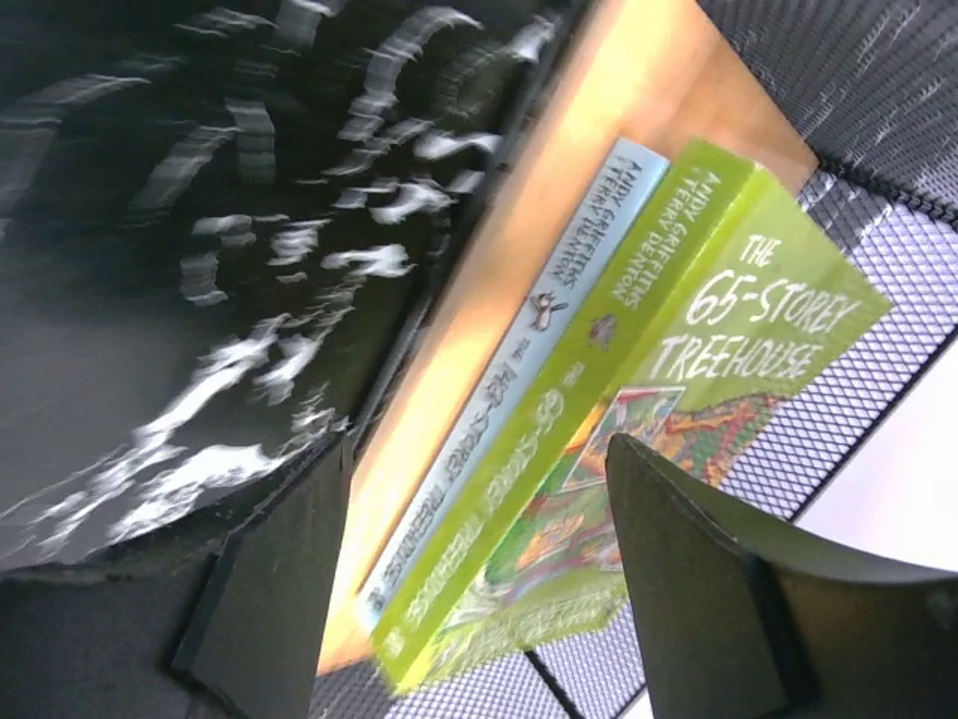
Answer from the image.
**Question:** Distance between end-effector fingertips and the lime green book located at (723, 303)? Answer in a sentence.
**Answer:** It measures 83 mm.

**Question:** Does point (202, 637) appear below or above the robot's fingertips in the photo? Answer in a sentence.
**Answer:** In the photo, point (202, 637) is below the robot's fingertips.

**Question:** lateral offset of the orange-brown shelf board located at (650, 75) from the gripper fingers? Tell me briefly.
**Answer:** Should be 48 mm right.

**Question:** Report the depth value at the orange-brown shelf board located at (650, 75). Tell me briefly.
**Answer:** Depth: 162 mm.

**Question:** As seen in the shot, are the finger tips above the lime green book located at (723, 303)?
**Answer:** No.

